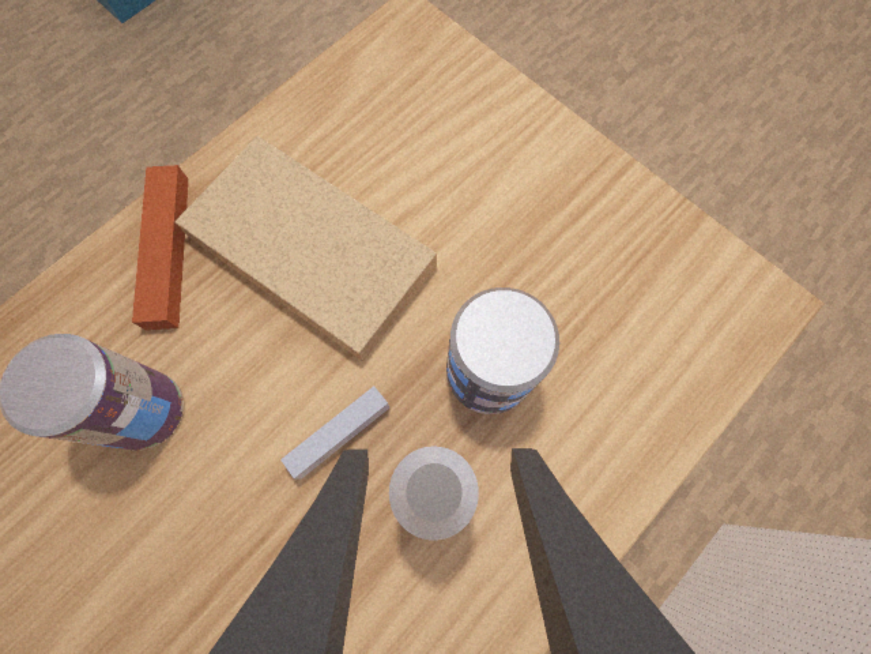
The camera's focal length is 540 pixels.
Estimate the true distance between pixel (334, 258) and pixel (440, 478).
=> 24 centimetres.
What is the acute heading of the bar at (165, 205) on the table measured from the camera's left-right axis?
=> 86°.
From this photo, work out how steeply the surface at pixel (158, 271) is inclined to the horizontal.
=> 0°.
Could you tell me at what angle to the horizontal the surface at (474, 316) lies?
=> 0°.
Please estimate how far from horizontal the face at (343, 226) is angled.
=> 0°.
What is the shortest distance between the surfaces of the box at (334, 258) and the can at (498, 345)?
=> 6 centimetres.
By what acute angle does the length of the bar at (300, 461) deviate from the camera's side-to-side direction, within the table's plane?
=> 39°.
